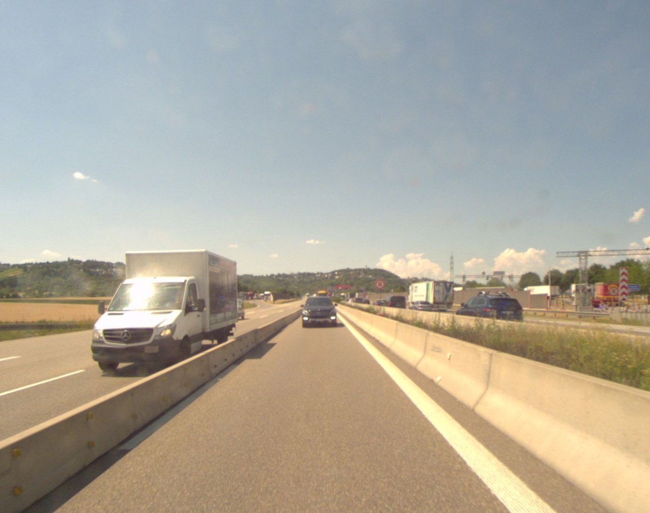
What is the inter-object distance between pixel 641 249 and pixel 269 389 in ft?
156

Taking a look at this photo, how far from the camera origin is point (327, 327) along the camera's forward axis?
24242 mm

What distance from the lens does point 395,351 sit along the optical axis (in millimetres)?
11688

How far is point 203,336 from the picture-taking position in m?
11.6

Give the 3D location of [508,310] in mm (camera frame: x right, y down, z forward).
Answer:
(7146, 2145, 16863)

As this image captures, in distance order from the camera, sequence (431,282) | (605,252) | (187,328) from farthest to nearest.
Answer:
(431,282) → (605,252) → (187,328)

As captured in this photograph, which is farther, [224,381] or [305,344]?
[305,344]

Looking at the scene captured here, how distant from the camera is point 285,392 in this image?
7.76 meters

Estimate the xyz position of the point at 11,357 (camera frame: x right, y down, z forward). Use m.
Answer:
(-10.38, 3.36, 13.99)

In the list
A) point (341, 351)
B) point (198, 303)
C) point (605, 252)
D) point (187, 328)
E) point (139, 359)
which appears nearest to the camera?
point (139, 359)

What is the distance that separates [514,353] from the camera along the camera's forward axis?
276 inches

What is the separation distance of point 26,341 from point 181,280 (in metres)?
13.4

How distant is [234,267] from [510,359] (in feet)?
36.5

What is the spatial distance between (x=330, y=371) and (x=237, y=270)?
7437 millimetres

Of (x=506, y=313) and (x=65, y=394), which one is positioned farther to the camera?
(x=506, y=313)

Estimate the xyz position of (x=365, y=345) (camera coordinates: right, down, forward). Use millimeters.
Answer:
(1387, 3118, 14934)

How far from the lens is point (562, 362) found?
20.9 ft

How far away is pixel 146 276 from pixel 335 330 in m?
11.8

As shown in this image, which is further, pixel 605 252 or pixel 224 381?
pixel 605 252

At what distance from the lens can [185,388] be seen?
23.0 feet

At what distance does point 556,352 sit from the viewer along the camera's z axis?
6316 millimetres

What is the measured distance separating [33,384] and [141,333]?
103 inches

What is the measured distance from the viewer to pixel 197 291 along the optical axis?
1167cm
